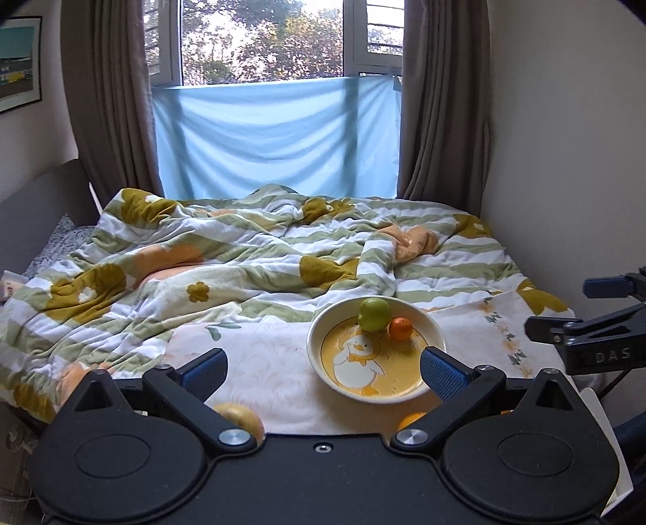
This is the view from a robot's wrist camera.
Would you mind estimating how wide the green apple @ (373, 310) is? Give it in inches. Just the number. 1.8
